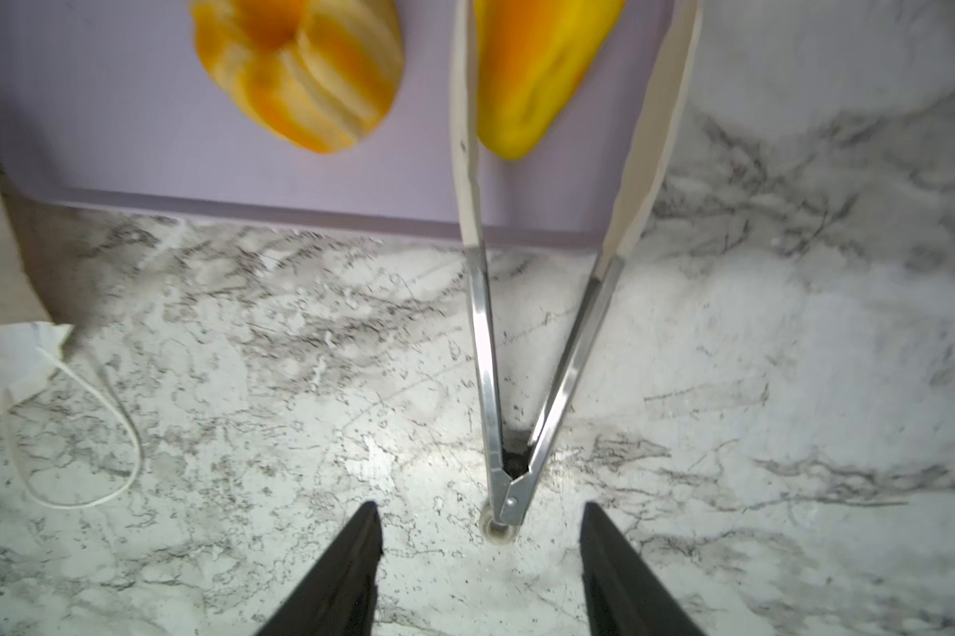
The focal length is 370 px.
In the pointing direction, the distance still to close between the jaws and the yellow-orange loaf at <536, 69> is 4.3 inches.
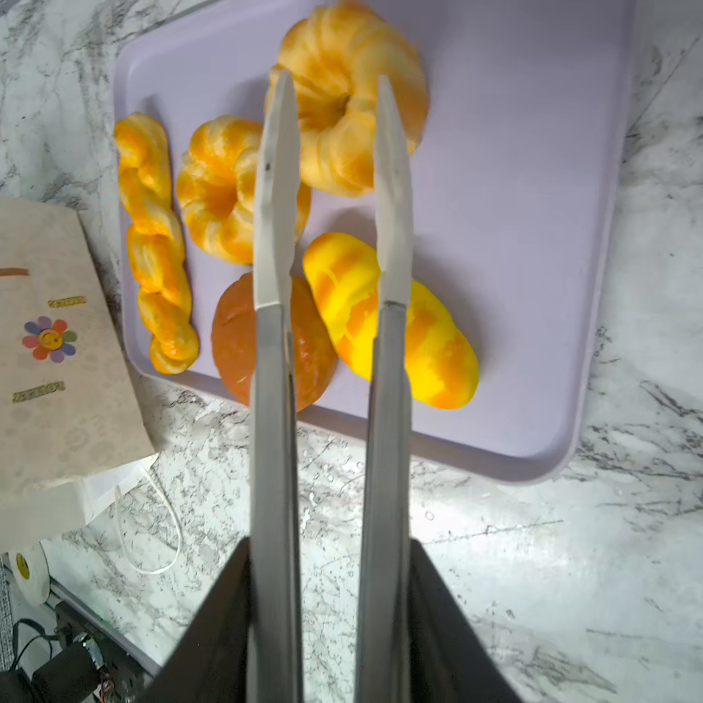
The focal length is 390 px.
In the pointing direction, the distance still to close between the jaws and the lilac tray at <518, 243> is 5.5 inches.
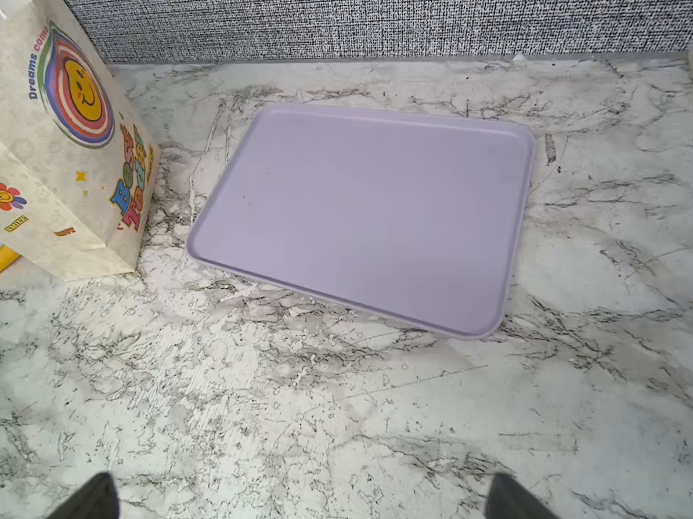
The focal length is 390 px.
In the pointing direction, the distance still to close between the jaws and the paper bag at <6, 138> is 12.5 inches.
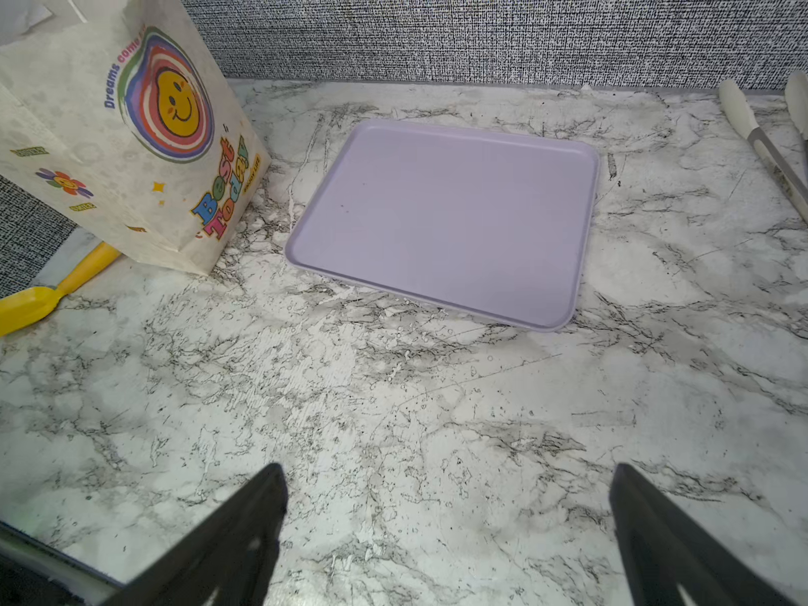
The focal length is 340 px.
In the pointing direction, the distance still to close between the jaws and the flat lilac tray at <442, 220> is 15.1 inches.
